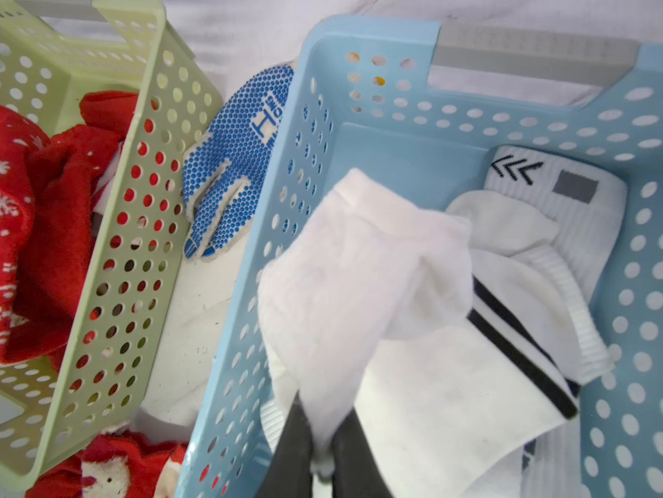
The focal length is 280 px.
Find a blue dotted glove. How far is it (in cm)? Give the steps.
Pixel: (226, 163)
Opposite edges: (199, 256), (249, 80)
Size in the image = sqrt((249 - 199)^2 + (256 - 80)^2) = 183 px
Actual size ≈ 14.4 cm
Depth = focal length * actual size / size in the image = 280 * 14.4 / 183 = 22.0 cm
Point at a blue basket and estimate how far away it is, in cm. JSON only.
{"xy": [422, 147], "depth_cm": 20.7}
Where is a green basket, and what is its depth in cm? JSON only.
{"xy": [10, 63], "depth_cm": 25.4}
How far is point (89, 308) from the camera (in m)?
0.173
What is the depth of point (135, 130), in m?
0.169
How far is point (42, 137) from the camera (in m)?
0.225
